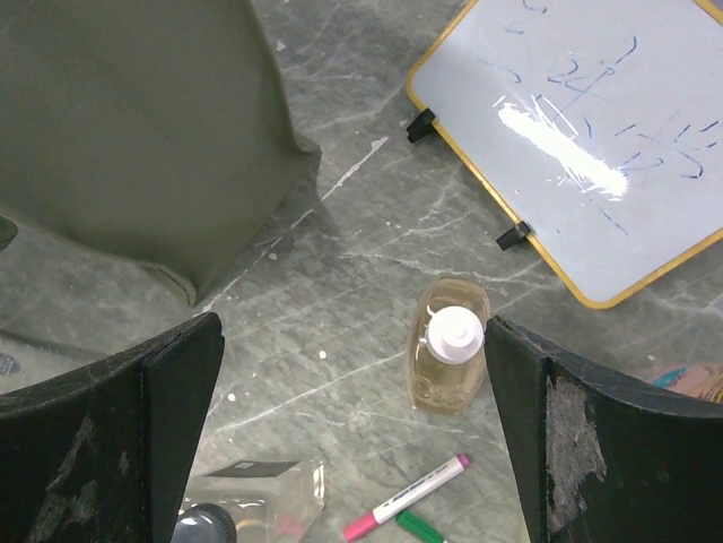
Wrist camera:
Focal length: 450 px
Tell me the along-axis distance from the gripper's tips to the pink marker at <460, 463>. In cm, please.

3 cm

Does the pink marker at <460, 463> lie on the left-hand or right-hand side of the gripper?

Right

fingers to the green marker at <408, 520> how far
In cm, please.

30 cm

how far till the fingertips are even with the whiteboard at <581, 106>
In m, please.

0.27 m

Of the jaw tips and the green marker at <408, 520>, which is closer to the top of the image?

The jaw tips

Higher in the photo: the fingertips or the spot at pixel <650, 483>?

The fingertips

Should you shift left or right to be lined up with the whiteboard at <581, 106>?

Right

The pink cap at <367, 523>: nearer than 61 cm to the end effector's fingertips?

Yes

